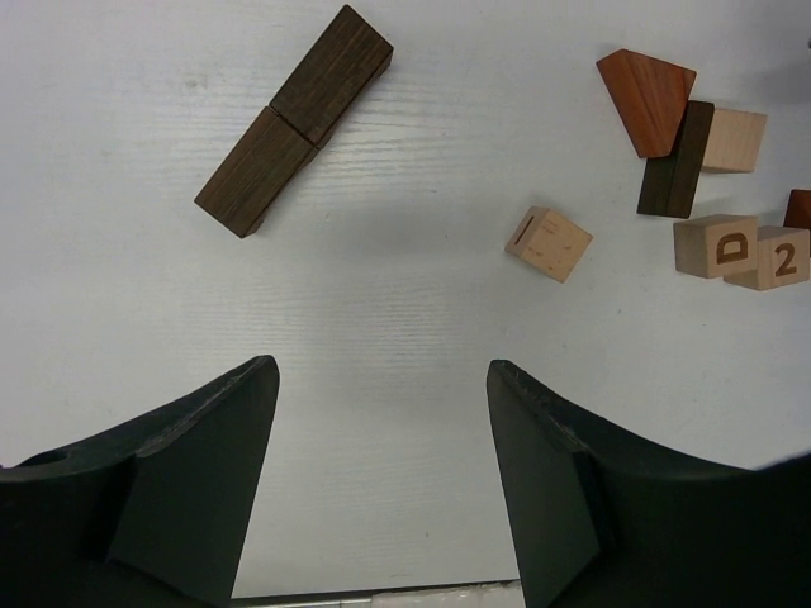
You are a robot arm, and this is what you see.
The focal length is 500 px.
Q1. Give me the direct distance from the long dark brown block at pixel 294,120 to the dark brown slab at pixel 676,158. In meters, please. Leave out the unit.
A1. 0.195

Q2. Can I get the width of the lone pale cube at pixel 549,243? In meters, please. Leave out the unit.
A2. 0.037

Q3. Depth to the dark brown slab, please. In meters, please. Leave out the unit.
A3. 0.255

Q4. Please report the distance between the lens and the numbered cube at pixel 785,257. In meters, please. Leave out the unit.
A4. 0.271

